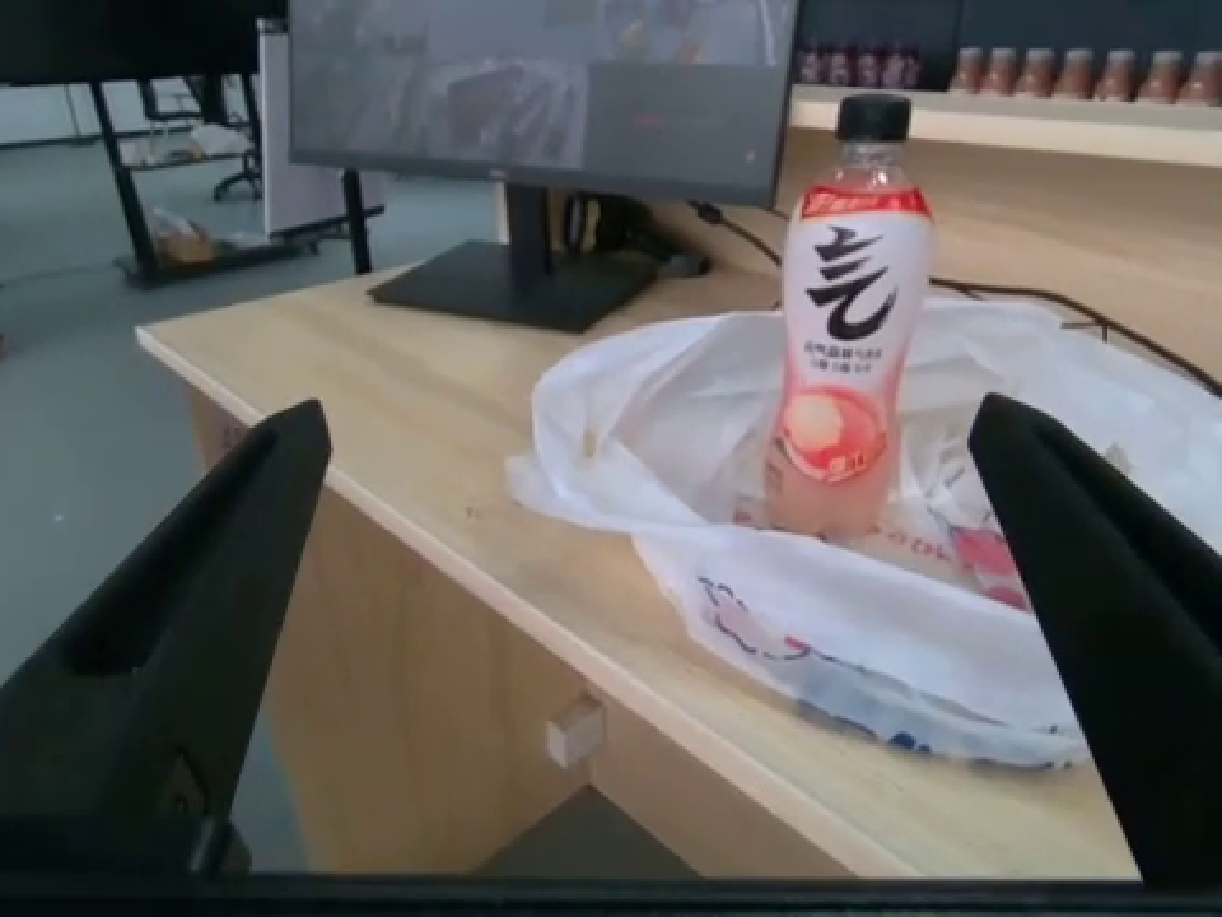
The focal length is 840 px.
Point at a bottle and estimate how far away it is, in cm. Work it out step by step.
Pixel: (856, 271)
Edges: (783, 307), (914, 323)
Size in pixels = √((914 − 783)² + (323 − 307)²) = 132 px
Physical size ≈ 5.8 cm
Distance from the camera = focal length × physical size / size in pixels = 840 × 5.8 / 132 = 36.9 cm
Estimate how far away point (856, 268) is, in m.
0.356
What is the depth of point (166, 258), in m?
3.866
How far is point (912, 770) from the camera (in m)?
0.304
